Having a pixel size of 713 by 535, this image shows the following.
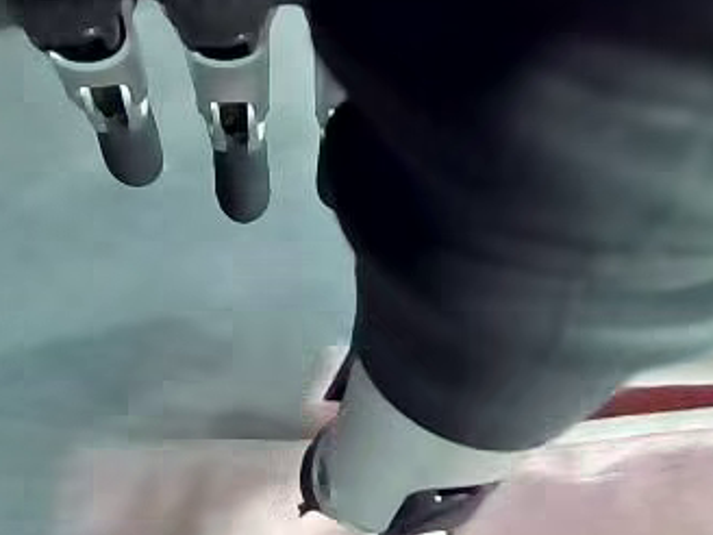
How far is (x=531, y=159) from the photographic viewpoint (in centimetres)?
5.3

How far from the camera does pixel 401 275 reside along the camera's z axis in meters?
0.066

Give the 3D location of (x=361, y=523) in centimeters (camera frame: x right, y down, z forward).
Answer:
(0.1, 4.4, 10.9)

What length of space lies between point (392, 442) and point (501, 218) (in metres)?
0.038

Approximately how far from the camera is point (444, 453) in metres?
0.079

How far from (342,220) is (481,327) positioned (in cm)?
1.9

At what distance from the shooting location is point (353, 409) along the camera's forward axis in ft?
0.280

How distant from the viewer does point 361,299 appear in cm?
7.6

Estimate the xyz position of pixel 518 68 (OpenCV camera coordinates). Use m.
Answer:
(0.012, -0.015, 0.050)

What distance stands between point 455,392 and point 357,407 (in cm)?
1.6

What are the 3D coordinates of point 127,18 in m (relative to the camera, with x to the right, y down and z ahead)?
(-0.042, -0.045, 0.121)

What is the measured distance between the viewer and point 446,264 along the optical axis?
0.061 meters

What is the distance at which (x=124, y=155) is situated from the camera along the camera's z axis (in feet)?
0.590

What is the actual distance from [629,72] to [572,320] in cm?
2.2

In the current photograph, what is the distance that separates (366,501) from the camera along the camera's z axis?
10.1 cm

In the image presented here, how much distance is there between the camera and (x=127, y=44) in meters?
0.133
